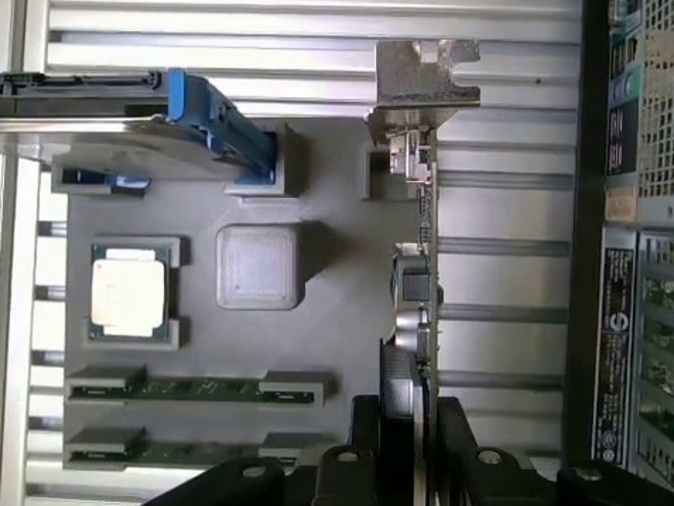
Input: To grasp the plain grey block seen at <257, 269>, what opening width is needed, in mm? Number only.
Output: 27
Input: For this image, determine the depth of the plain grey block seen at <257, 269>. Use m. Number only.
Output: 0.181
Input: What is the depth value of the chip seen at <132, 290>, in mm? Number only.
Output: 306
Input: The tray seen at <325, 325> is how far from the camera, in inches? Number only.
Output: 12.5
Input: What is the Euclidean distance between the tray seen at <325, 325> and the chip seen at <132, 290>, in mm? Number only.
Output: 109
